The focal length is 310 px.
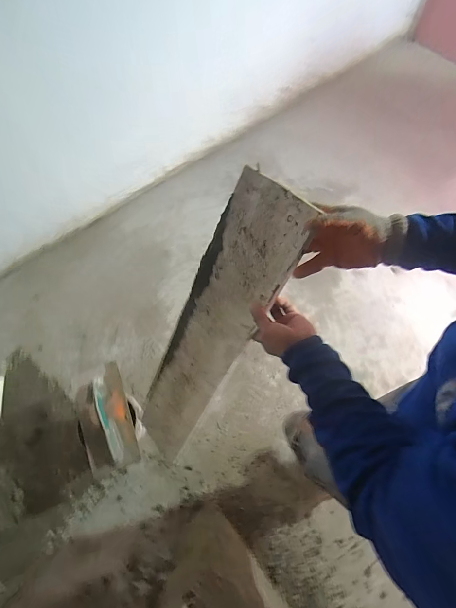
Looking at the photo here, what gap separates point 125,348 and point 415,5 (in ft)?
8.143

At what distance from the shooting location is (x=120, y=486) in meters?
1.105

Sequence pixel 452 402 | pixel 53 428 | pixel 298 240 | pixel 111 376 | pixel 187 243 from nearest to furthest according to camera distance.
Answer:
pixel 452 402 → pixel 298 240 → pixel 111 376 → pixel 53 428 → pixel 187 243

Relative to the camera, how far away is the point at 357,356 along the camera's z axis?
50.38 inches

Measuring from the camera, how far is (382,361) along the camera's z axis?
126.1 cm

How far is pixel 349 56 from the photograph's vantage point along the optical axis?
5.689 feet

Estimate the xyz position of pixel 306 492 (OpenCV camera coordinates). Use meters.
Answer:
(0.275, 0.659, 1.083)

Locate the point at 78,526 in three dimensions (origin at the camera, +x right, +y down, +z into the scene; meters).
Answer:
(-0.504, 0.751, 1.051)

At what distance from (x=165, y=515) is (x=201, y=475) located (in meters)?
0.165

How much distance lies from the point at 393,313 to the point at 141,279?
3.697 ft

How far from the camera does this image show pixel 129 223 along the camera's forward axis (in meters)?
1.518

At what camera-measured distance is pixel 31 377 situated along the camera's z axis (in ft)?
4.026

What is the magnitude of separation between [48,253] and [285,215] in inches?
51.97

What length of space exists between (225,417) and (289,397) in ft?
0.850

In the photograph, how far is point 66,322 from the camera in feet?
4.320

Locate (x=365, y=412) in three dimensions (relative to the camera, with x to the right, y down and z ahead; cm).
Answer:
(16.0, 12.6, 36.1)

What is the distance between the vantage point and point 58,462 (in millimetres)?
1127

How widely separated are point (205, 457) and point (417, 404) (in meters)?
0.928

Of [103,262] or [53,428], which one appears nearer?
[53,428]

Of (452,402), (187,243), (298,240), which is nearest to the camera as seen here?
(452,402)

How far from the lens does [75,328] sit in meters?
1.308

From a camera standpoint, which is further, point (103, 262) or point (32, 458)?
point (103, 262)
